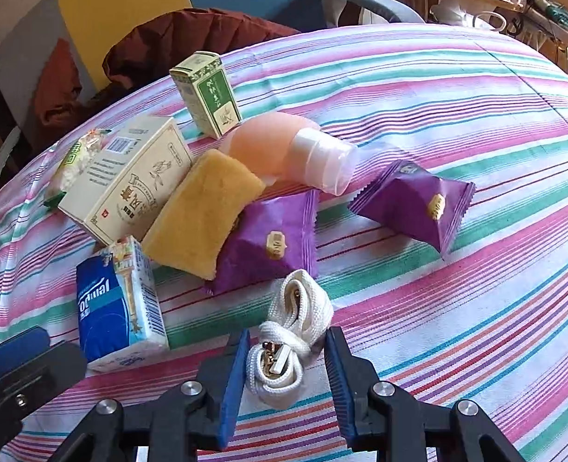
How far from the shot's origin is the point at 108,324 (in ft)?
0.426

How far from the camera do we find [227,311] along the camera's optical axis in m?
0.152

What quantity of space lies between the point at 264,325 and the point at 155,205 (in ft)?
0.439

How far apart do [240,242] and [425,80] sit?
256 mm

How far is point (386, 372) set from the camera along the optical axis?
0.390 feet

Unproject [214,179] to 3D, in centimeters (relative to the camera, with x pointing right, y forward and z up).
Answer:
(-3.2, 13.0, 2.5)

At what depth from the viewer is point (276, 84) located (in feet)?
0.872

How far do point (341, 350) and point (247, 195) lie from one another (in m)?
0.082

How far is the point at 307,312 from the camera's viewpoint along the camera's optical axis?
0.108 meters

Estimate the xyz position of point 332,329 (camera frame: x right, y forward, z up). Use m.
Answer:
(0.020, 0.109, -0.039)

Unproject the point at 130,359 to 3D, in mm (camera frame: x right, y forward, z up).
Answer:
(-89, 134, -72)

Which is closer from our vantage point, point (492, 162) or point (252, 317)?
point (252, 317)

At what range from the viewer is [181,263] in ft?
0.414

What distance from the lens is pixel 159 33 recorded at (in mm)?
398

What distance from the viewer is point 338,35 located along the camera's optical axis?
31.9 cm

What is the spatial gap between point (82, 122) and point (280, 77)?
53.1cm

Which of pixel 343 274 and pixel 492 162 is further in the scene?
pixel 492 162

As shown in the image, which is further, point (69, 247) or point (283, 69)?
point (283, 69)

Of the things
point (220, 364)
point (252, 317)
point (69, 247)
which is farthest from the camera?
point (69, 247)

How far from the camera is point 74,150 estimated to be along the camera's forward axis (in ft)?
0.790

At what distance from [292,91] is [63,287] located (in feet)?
0.891

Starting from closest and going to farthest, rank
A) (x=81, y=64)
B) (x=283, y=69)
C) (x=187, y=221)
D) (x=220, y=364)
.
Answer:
(x=220, y=364) → (x=187, y=221) → (x=283, y=69) → (x=81, y=64)

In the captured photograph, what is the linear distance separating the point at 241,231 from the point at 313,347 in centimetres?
6.4
